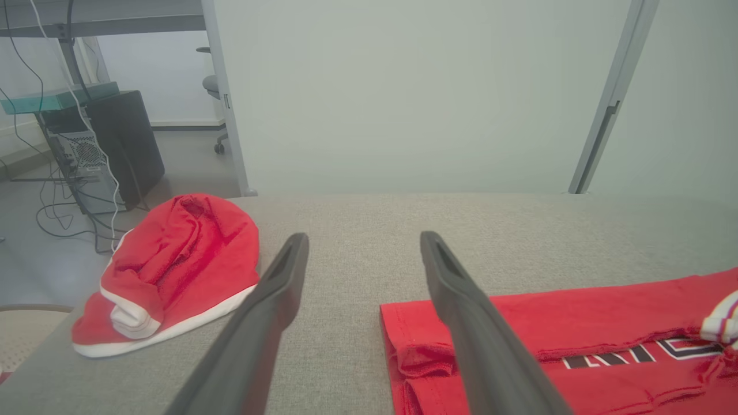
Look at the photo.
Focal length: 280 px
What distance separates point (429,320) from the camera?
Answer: approx. 239 mm
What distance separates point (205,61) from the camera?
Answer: approx. 2422 mm
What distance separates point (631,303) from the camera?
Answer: approx. 262 mm
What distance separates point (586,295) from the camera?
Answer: approx. 270 mm
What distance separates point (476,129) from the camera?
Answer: approx. 763 mm
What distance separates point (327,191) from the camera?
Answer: approx. 860 mm
